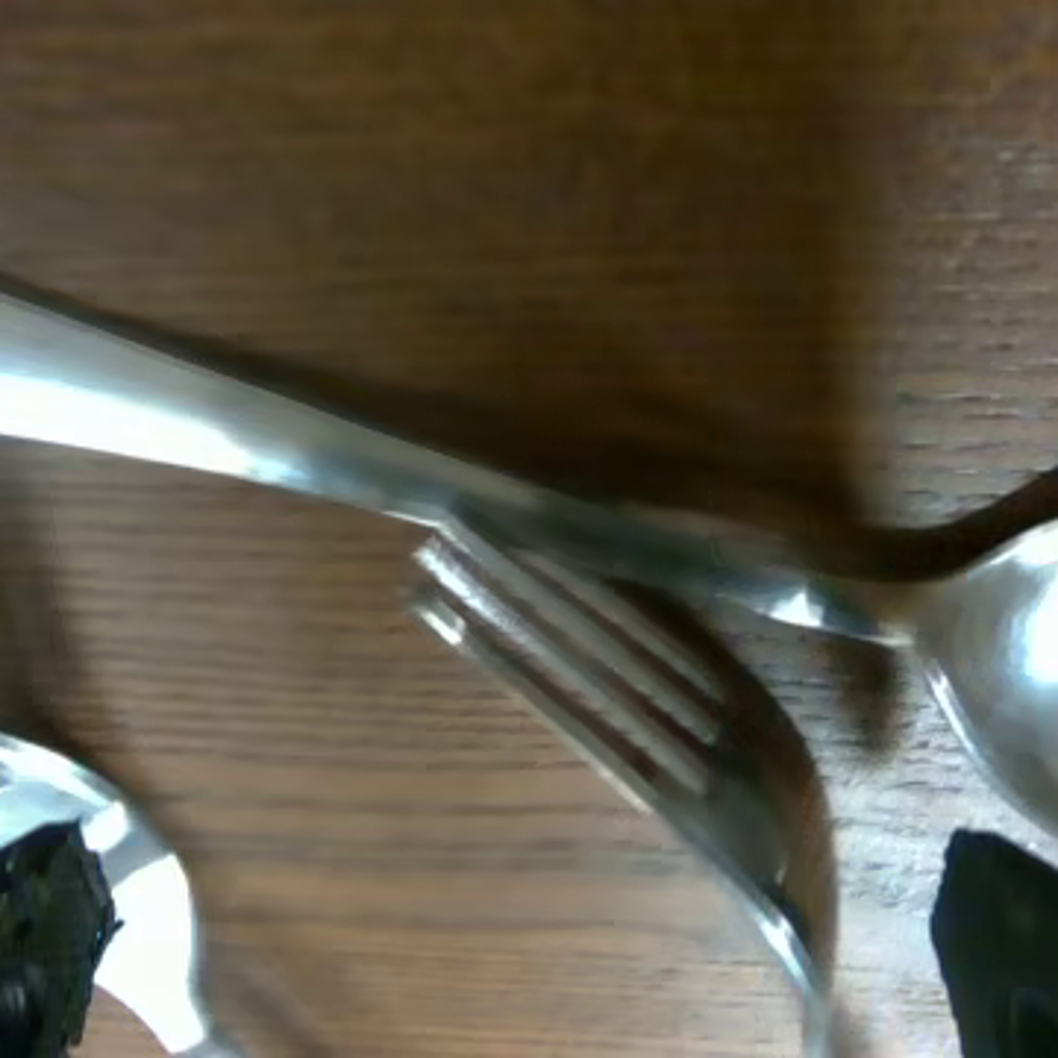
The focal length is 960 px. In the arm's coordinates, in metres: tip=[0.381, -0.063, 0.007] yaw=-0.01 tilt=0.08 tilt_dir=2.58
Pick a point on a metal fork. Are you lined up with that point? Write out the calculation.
Metal fork: pixel (668, 724)
Where the gripper would land: (520, 770)
Gap right in the picture: about 0.016 m
Gap up in the picture: about 0.009 m
Picture right, in the arm's axes = (cos(yaw), sin(yaw)) = (cos(-0.01), sin(-0.01)) = (1.000, -0.010)
Picture up, in the arm's axes = (-sin(yaw), cos(yaw)) = (0.010, 1.000)
Move = gap right * picture right + gap up * picture up = 0.016 * (1.000, -0.010) + 0.009 * (0.010, 1.000) = (0.016, 0.009) m
Goal = tip + move = (0.381, -0.063) + (0.016, 0.009) = (0.397, -0.054) m
Distance to move = sqrt(0.016^2 + 0.009^2) = 0.018 m
Lined up (within 0.02 m)? 0.018 < 0.02, so yes
